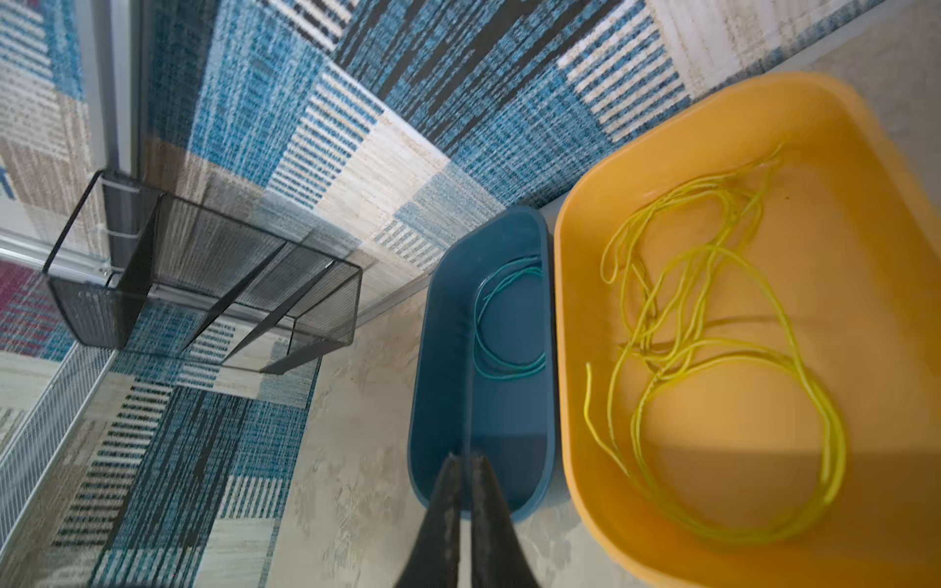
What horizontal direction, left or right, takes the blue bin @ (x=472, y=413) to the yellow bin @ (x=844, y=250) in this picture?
right

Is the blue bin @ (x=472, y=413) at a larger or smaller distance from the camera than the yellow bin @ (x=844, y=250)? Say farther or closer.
farther

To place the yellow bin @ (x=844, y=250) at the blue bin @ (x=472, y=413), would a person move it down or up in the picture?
down

